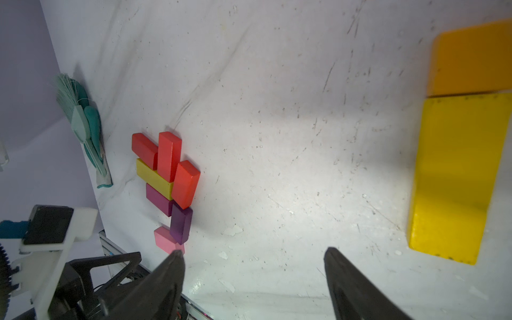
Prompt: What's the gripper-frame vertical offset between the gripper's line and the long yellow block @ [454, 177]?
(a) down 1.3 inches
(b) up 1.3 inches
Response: b

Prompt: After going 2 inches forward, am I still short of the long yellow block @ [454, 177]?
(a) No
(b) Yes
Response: a

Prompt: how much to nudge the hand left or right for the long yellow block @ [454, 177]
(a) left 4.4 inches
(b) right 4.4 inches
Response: b

